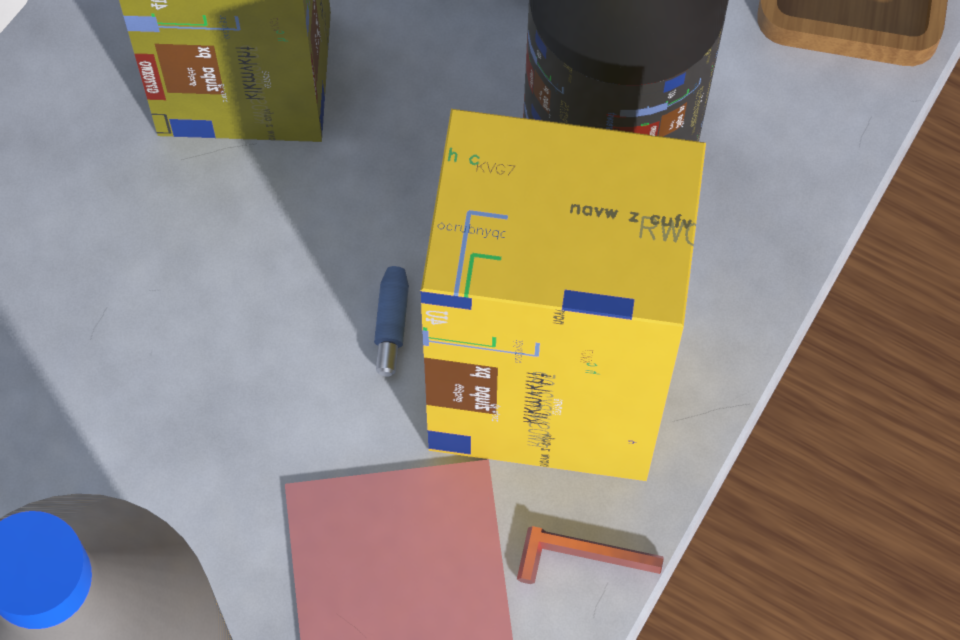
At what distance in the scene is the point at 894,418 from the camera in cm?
190.1

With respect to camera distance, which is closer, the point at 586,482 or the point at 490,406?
the point at 490,406

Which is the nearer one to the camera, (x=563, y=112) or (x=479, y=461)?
(x=563, y=112)

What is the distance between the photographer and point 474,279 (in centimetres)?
82.1

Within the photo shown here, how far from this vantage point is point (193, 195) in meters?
1.03

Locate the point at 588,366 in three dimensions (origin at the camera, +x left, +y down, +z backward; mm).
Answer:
(-40, 17, -866)

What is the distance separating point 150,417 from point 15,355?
0.07 m

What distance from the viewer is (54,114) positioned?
3.432 feet

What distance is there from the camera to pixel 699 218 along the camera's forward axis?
1029 mm

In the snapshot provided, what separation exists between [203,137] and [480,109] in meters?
0.12

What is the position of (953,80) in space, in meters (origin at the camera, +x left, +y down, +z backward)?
(-0.407, -0.206, -2.012)

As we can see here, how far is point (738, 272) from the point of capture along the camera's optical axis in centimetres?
102.0

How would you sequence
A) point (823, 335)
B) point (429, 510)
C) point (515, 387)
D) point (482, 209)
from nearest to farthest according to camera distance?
point (482, 209)
point (515, 387)
point (429, 510)
point (823, 335)

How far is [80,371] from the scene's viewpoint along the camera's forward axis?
3.288 feet

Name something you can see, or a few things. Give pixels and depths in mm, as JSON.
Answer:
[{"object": "hex key", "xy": [579, 549], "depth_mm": 968}, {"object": "plug", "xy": [391, 318], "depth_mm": 998}]

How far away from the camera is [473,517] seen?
3.206 feet

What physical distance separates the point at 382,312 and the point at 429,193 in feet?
0.21

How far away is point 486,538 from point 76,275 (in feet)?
0.70
